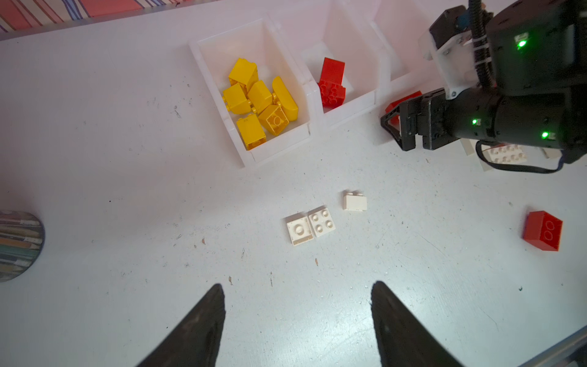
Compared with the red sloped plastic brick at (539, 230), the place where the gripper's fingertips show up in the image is lower.
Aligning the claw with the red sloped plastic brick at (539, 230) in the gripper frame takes 0.378 meters to the right and 0.118 meters down.
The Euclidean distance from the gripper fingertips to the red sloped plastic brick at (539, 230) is 0.436 meters.
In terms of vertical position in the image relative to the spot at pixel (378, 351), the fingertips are further up.
